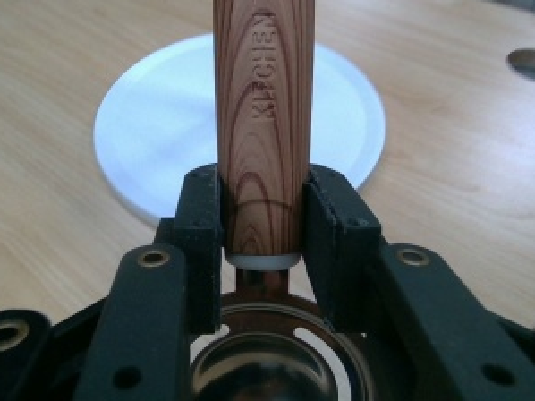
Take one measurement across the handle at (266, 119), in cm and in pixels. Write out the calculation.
True span ≈ 2.3 cm
Edge pixels: (217, 119), (310, 119)
Span in pixels = 310 − 217 = 93 px
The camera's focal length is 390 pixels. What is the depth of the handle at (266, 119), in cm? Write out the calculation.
Depth = focal length × true span ÷ span in pixels = 390 × 2.3 ÷ 93 = 9.6 cm
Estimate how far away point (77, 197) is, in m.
0.255
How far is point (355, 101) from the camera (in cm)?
28.5
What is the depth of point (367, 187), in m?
0.252
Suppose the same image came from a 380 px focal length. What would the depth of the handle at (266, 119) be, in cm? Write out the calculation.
Depth = focal length × true span ÷ span in pixels = 380 × 2.3 ÷ 93 = 9.4 cm
